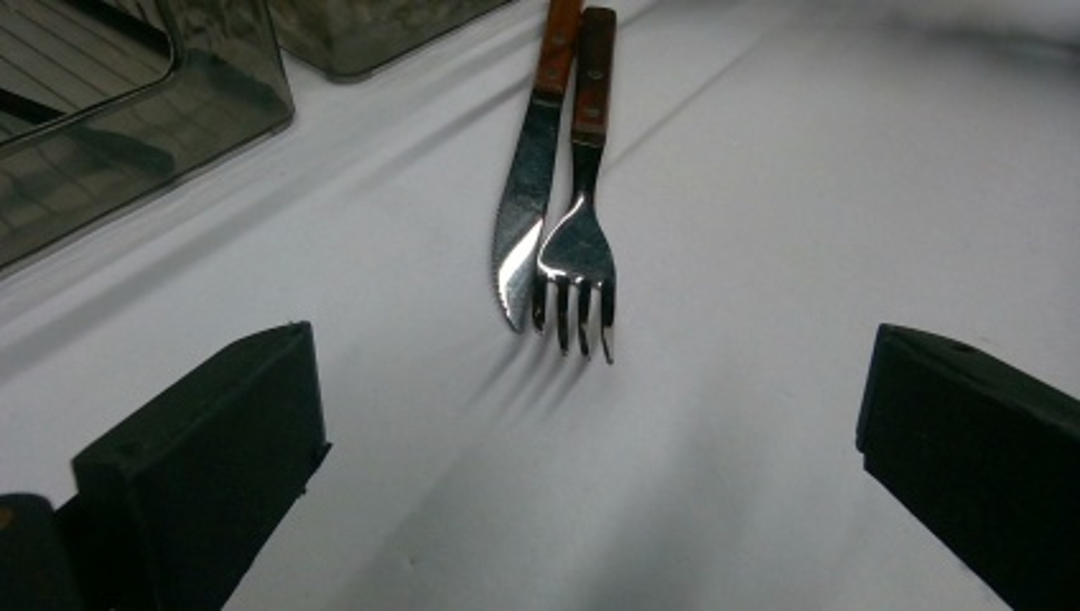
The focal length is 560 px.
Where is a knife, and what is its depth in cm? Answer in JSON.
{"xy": [523, 207], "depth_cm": 17.9}
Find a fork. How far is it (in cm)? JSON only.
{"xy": [574, 260], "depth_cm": 16.8}
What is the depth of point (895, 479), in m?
0.078
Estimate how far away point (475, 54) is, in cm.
23.9
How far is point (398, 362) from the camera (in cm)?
14.4
